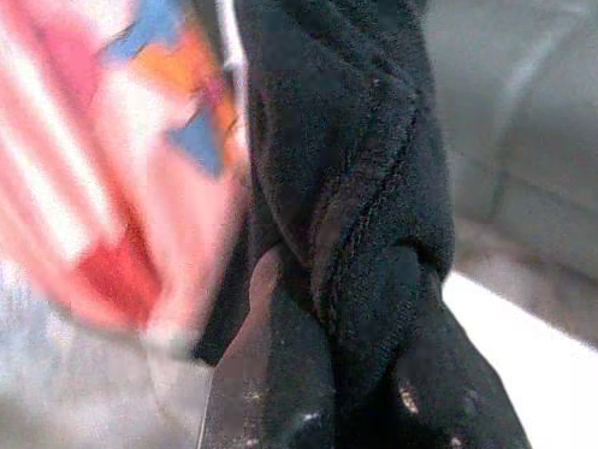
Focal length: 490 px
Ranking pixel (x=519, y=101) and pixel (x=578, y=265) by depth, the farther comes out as pixel (x=578, y=265).
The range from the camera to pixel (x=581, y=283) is 913 millimeters.
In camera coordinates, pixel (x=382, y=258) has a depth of 66 millimeters.
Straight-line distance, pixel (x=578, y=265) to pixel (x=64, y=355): 994 millimeters.
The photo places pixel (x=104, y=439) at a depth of 864 millimeters.
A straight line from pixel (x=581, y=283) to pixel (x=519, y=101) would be 415 millimeters long.
